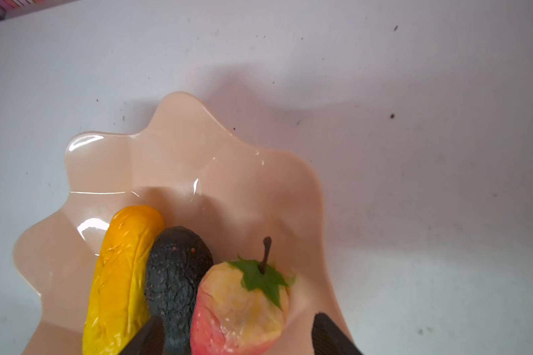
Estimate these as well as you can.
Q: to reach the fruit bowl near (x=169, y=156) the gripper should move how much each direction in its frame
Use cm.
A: Left: 5 centimetres; up: 3 centimetres; forward: 12 centimetres
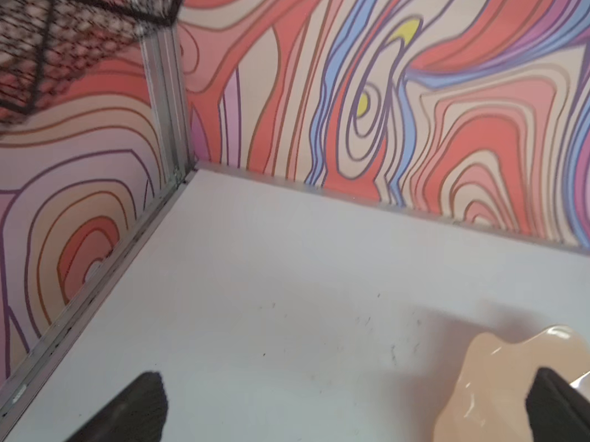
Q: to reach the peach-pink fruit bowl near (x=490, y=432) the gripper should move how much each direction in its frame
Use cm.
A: Right: 14 centimetres; down: 24 centimetres; forward: 14 centimetres
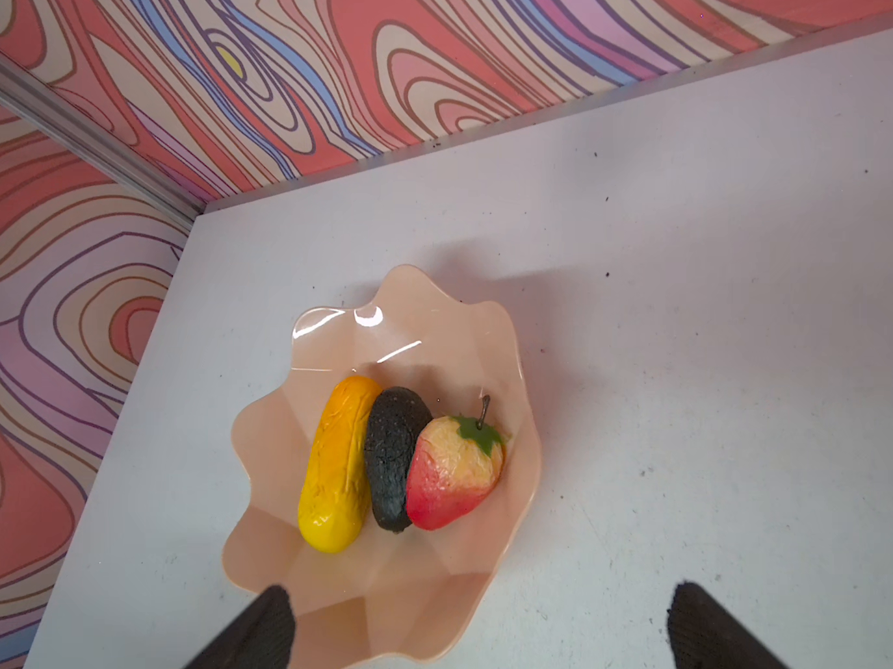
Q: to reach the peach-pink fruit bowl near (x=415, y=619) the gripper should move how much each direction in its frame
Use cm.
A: Left: 3 centimetres; down: 16 centimetres; forward: 11 centimetres
